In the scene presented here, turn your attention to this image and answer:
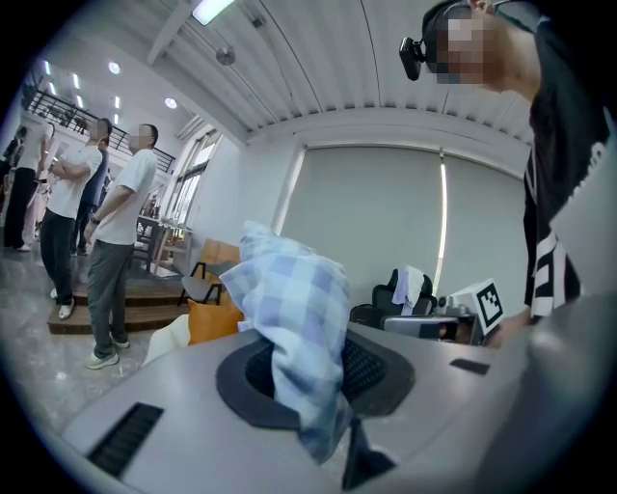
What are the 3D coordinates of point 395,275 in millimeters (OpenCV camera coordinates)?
(631, 211, 974)

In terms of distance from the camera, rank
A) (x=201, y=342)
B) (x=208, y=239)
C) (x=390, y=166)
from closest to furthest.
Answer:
(x=201, y=342) < (x=390, y=166) < (x=208, y=239)

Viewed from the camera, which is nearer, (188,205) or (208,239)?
(208,239)

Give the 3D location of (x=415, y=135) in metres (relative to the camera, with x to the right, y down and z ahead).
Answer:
(1.206, -1.274, 1.194)

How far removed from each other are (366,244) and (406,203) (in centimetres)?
60.9

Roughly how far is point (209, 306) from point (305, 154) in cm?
207.7

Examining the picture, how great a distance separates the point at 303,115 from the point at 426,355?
7.954ft

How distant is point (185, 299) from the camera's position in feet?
4.978

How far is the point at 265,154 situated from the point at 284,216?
3.464 ft

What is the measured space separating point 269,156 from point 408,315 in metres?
2.416

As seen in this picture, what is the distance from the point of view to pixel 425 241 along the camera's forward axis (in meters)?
1.188

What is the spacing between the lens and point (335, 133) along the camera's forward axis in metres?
1.569

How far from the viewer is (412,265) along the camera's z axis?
1.208m

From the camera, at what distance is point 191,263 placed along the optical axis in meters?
1.902

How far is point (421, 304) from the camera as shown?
0.867 meters

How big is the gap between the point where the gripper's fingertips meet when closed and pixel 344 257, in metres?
1.389

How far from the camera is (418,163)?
4.244ft

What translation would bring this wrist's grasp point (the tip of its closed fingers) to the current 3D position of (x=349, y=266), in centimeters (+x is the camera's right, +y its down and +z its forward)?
(38.6, 14.6, 131.5)

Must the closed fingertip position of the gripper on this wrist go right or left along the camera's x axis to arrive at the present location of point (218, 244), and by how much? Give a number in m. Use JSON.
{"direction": "left", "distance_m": 1.294}

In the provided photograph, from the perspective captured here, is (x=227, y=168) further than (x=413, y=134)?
Yes

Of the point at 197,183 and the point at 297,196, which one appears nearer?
the point at 297,196

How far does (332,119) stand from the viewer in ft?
4.741

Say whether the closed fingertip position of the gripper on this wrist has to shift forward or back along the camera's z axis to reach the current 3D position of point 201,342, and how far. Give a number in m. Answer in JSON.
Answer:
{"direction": "forward", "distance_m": 0.498}

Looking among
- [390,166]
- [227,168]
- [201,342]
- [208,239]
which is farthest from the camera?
[227,168]

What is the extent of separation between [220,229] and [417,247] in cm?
250.2

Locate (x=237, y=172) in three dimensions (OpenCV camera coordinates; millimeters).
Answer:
(-1187, -1224, 2080)

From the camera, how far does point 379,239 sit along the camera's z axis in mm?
1356
